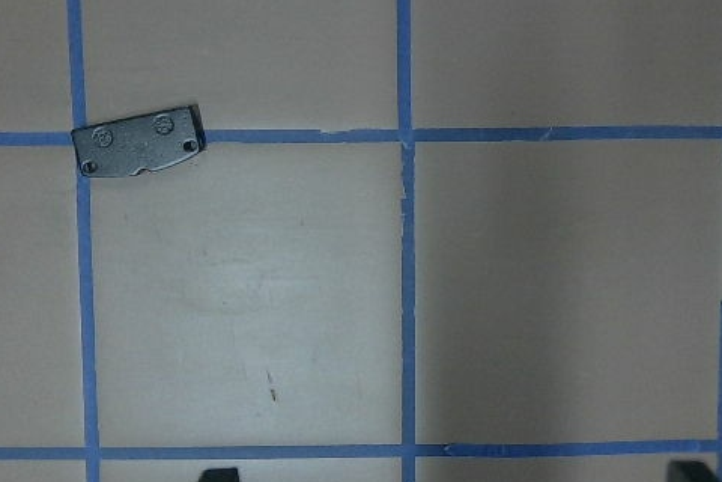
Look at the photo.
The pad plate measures 0.041 meters across.
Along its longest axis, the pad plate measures 0.093 meters.
